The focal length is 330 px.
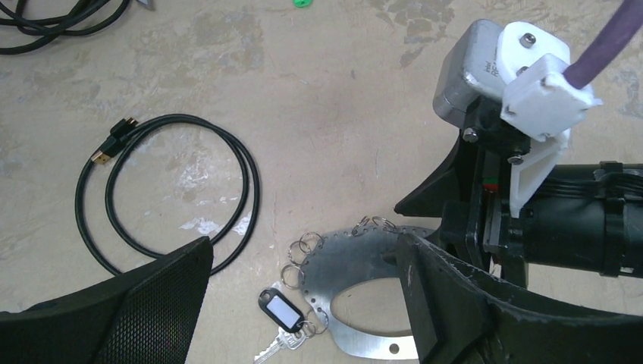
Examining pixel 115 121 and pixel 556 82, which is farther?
pixel 115 121

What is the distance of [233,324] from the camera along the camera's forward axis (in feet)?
0.988

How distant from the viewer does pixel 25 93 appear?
341 millimetres

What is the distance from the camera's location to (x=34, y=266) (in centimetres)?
30.9

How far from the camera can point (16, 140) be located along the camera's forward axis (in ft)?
1.088

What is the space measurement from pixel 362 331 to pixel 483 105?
24.4 cm

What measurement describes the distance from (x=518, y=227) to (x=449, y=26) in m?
0.290

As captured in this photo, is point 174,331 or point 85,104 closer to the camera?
point 174,331

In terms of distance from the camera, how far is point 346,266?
30.9cm

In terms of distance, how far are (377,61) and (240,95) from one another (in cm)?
15.1

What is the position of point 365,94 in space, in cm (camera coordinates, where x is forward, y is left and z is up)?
(34.3, -4.1, 9.5)

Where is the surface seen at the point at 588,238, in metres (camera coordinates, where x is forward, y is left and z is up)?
(0.153, -0.124, -0.025)

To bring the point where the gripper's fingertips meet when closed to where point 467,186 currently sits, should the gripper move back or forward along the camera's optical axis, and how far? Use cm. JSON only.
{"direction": "forward", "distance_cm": 7.2}

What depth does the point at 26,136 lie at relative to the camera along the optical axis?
1.092 ft

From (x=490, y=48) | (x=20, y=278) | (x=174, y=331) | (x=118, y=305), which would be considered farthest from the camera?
(x=20, y=278)

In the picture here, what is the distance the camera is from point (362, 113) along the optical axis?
1.113ft

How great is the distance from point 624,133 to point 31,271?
61.0cm

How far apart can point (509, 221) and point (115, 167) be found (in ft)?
1.129

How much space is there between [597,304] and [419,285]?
304 millimetres

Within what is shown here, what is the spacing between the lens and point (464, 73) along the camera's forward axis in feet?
0.394

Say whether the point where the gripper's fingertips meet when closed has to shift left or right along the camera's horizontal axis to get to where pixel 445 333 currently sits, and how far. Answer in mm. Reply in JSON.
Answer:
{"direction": "right", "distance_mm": 42}

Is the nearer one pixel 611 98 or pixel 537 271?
pixel 537 271

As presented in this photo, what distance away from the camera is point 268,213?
0.320 meters

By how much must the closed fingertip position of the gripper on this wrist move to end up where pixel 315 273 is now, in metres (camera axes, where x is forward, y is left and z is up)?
(0.159, 0.003, -0.059)

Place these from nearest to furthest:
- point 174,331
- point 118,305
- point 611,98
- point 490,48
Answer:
point 118,305, point 174,331, point 490,48, point 611,98

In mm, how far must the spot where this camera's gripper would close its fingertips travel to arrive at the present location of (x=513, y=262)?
99

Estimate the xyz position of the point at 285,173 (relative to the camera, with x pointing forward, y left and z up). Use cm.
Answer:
(32.7, 4.1, 1.2)
